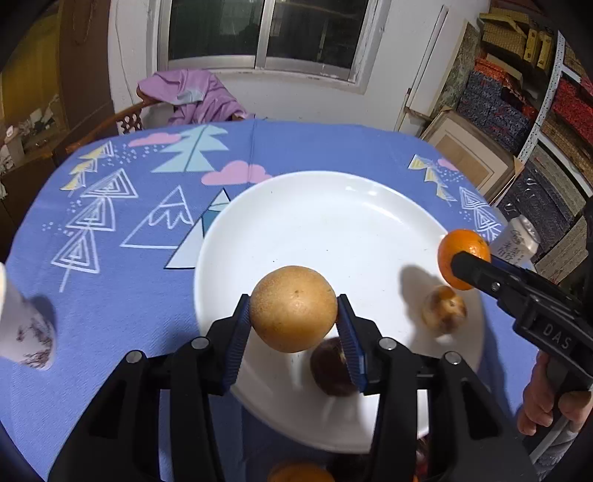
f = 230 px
distance from camera to the white wall @ 315,96, in millimetres? Around 1033mm
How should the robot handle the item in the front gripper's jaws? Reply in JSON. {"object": "round tan item", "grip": "gentle but firm", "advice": "Keep the jaws centred on it, avoid squeezing hard, and lower it close to the surface before releasing."}
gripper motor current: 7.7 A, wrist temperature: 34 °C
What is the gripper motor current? The gripper motor current is 7.7 A.
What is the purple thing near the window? It is a piece of purple fabric, draped over the back of a wooden chair.
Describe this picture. Two black grippers hold round items over a white plate on a blue patterned tablecloth, with a window and cluttered shelves behind.
